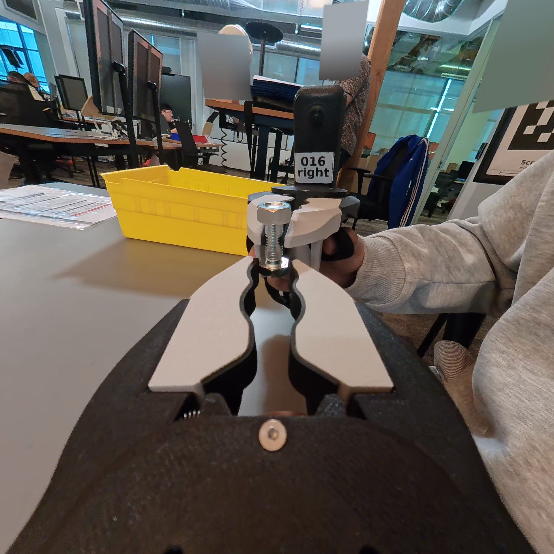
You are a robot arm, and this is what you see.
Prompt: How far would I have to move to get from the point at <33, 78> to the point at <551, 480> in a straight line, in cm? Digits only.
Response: 587.6

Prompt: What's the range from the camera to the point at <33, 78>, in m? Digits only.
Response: 3.443

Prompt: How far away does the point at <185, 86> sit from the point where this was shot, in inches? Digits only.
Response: 189.3

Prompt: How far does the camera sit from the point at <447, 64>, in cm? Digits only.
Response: 405.5

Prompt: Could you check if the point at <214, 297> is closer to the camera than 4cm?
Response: No

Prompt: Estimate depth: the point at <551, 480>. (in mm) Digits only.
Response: 139

